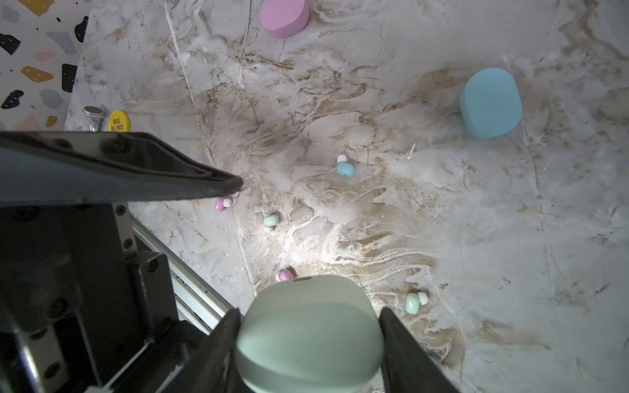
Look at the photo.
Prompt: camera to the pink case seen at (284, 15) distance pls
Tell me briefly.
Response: About 26.3 cm.

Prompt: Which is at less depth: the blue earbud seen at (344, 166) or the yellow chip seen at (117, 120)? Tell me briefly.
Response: The blue earbud is the nearer one.

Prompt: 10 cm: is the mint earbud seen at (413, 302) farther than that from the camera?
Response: yes

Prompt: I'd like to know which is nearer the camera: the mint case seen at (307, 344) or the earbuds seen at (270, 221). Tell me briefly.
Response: The mint case is nearer.

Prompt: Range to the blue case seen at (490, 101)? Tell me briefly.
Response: Close to 20.4 cm.

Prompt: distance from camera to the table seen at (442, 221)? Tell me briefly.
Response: Somewhere near 24.3 cm.

